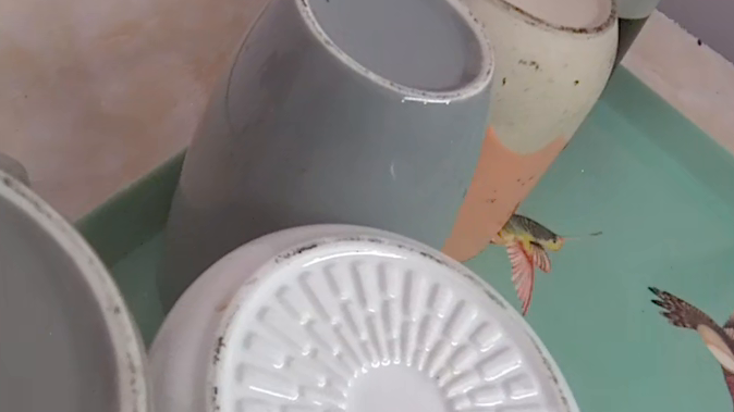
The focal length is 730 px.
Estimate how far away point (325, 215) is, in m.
0.183
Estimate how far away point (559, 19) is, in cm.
22.9
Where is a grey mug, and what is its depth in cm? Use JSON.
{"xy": [347, 119], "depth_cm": 17.2}
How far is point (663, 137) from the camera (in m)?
0.404
